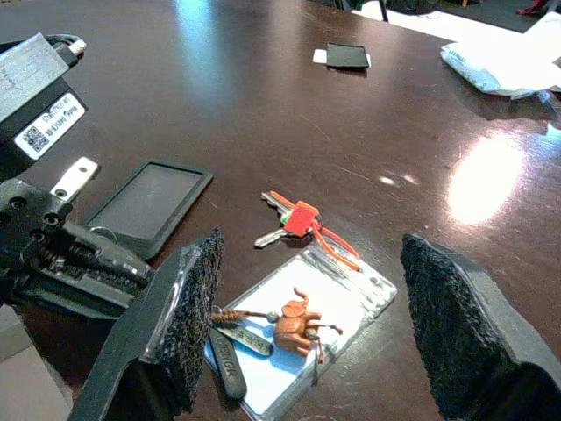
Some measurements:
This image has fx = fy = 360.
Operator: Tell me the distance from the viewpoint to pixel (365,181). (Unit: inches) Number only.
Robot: 12.4
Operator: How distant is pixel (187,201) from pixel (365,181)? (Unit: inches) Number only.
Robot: 6.1
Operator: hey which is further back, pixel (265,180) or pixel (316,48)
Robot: pixel (316,48)
